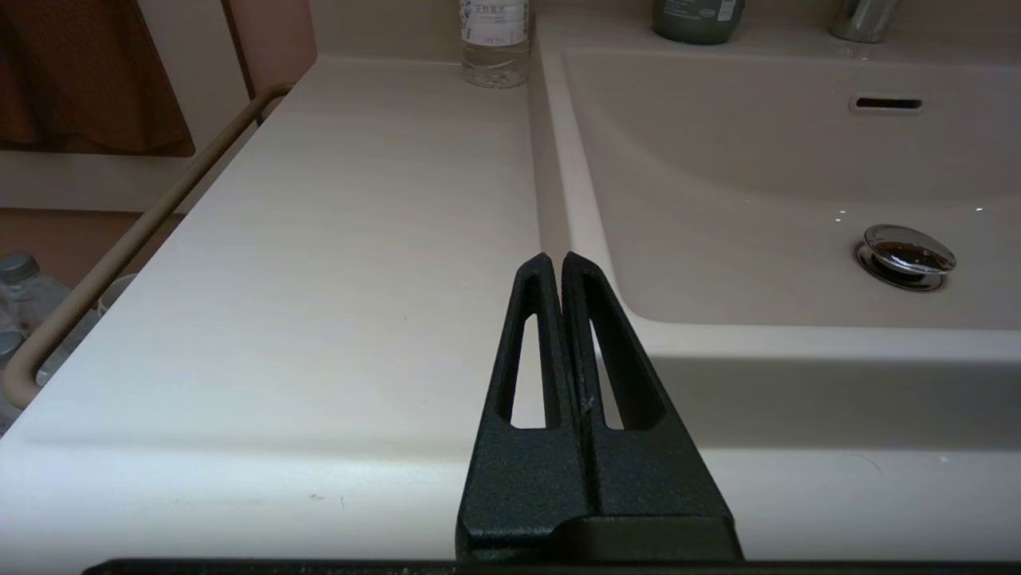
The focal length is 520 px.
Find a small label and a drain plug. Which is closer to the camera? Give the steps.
Small label: pixel (490, 29), depth ≈ 46.9 cm
Drain plug: pixel (898, 254), depth ≈ 41.2 cm
Compare the depths: 41.2 < 46.9
Closer: drain plug
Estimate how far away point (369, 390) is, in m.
0.24
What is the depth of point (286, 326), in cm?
26.3
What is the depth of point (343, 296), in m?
0.28
